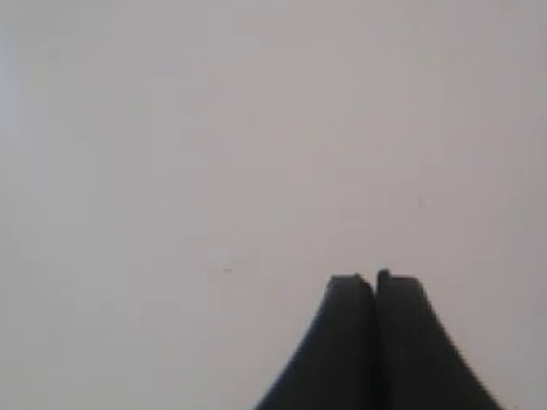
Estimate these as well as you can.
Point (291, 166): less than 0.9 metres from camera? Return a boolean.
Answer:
True
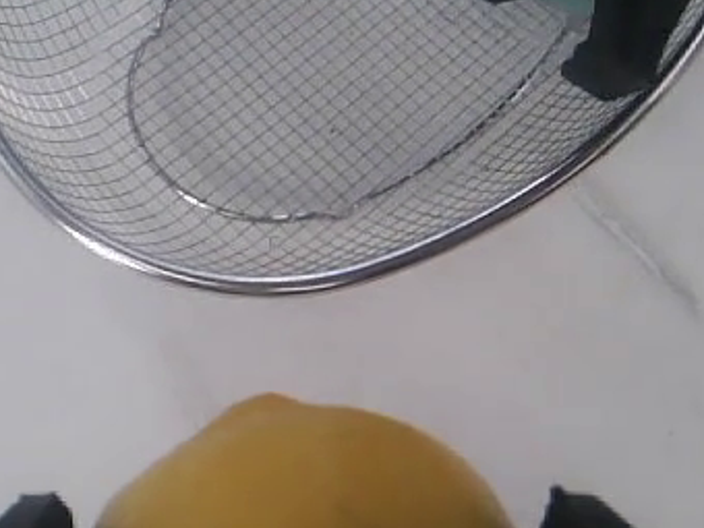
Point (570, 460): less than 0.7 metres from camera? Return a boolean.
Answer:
True
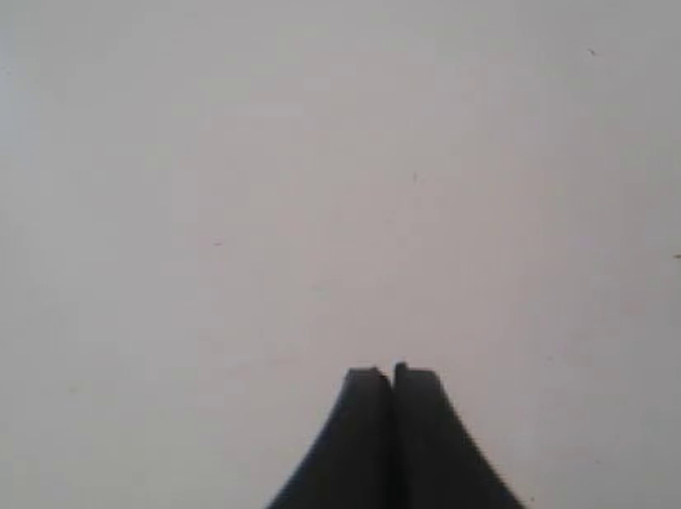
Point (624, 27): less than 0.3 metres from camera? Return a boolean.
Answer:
False
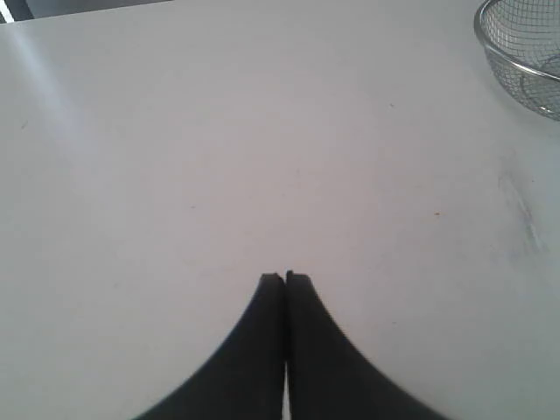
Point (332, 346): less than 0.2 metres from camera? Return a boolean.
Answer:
True
